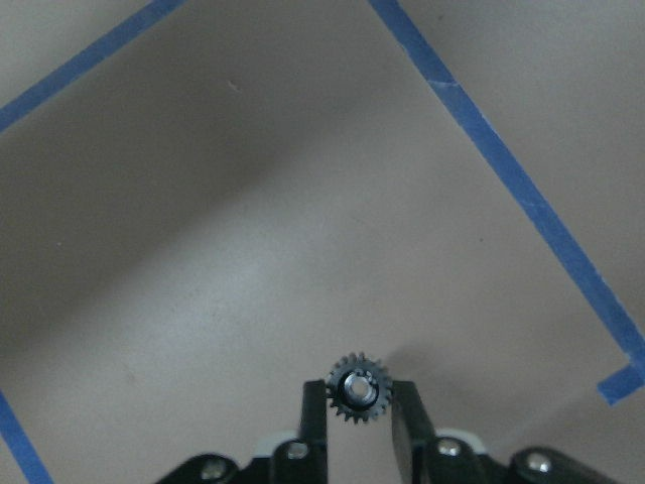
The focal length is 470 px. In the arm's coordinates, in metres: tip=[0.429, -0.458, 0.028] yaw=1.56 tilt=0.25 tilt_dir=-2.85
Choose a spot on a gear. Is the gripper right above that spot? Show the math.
Gear: pixel (359, 383)
Spot straight below the gripper: (359, 410)
Error right in the picture ≈ 0.001 m
Error up in the picture ≈ 0.009 m
Picture right, in the arm's axes = (cos(yaw), sin(yaw)) = (cos(1.56), sin(1.56)) = (0.011, 1.000)
Picture up, in the arm's axes = (-sin(yaw), cos(yaw)) = (-1.000, 0.011)
Move = error right × picture right + error up × picture up = 0.001 × (0.011, 1.000) + 0.009 × (-1.000, 0.011) = (-0.009, 0.001) m
Target = tip + move = (0.429, -0.458) + (-0.009, 0.001) = (0.420, -0.457) m
Distance to move = √((-0.009)² + 0.001²) = 0.009 m
Lined up (within 0.02 m)? 0.009 < 0.02, so yes
